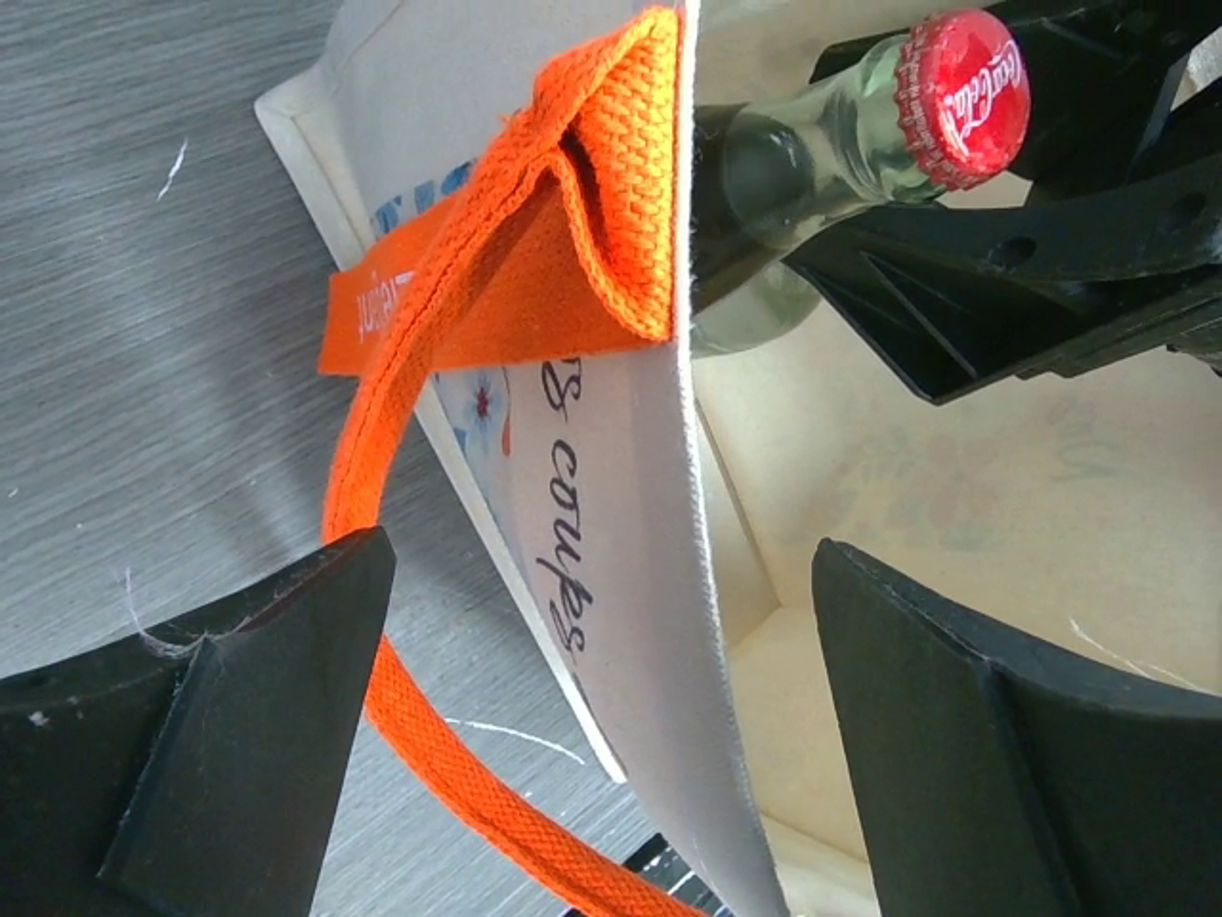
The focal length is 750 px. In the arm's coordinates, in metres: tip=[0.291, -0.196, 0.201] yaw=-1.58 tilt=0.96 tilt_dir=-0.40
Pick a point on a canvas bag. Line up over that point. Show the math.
Canvas bag: at (642, 533)
Going straight down, the gripper lands at: (547, 533)
Gap right in the image ≈ -0.008 m, after correcting for the viewing angle (in raw pixels, the point is right of the landing spot)
Gap up in the image ≈ 0.006 m
Image right, in the arm's axes = (cos(yaw), sin(yaw)) = (cos(-1.58), sin(-1.58)) = (-0.009, -1.000)
Image up, in the arm's axes = (-sin(yaw), cos(yaw)) = (1.000, -0.009)
Move = gap right × image right + gap up × image up = -0.008 × (-0.009, -1.000) + 0.006 × (1.000, -0.009) = (0.006, 0.008) m
Goal = tip + move = (0.291, -0.196) + (0.006, 0.008) = (0.297, -0.188) m
Distance to move = √(0.006² + 0.008²) = 0.010 m
Lined up to begin with (within 0.02 m)? 0.010 < 0.02, so yes
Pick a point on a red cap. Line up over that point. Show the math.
Red cap: at (961, 94)
Going straight down, the gripper lands at: (547, 533)
Gap right in the image ≈ 0.037 m
Gap up in the image ≈ 0.077 m
Image right, in the arm's axes = (cos(yaw), sin(yaw)) = (cos(-1.58), sin(-1.58)) = (-0.009, -1.000)
Image up, in the arm's axes = (-sin(yaw), cos(yaw)) = (1.000, -0.009)
Move = gap right × image right + gap up × image up = 0.037 × (-0.009, -1.000) + 0.077 × (1.000, -0.009) = (0.077, -0.038) m
Goal = tip + move = (0.291, -0.196) + (0.077, -0.038) = (0.368, -0.234) m
Distance to move = √(0.077² + (-0.038)²) = 0.086 m
Lined up to begin with (within 0.02 m)? 0.086 ≥ 0.02, so no
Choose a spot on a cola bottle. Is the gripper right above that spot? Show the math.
Cola bottle: at (913, 125)
Going straight down, the gripper lands at: (547, 533)
Gap right in the image ≈ 0.034 m
Gap up in the image ≈ 0.073 m
Image right, in the arm's axes = (cos(yaw), sin(yaw)) = (cos(-1.58), sin(-1.58)) = (-0.009, -1.000)
Image up, in the arm's axes = (-sin(yaw), cos(yaw)) = (1.000, -0.009)
Move = gap right × image right + gap up × image up = 0.034 × (-0.009, -1.000) + 0.073 × (1.000, -0.009) = (0.073, -0.035) m
Goal = tip + move = (0.291, -0.196) + (0.073, -0.035) = (0.364, -0.231) m
Distance to move = √(0.073² + (-0.035)²) = 0.081 m
Lined up (within 0.02 m)? 0.081 ≥ 0.02, so no
